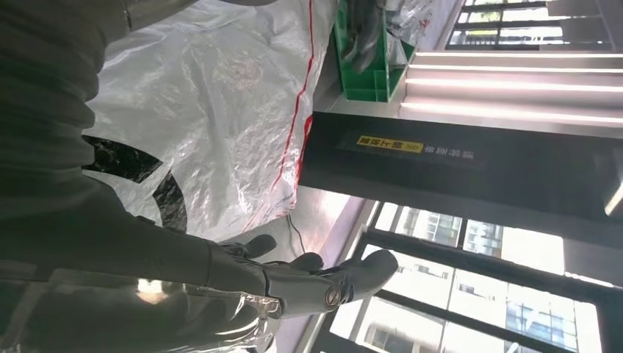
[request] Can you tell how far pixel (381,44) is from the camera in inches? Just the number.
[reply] 27.4
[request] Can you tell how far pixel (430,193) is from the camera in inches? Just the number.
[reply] 16.1
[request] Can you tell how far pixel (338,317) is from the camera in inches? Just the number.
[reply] 103.1
